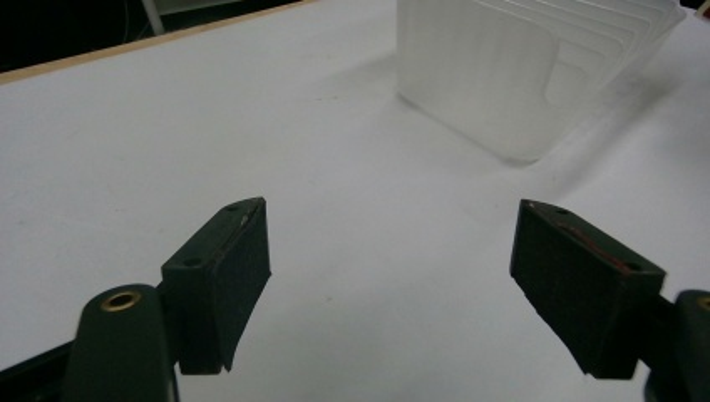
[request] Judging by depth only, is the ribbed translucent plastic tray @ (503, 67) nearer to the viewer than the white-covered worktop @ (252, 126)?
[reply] Yes
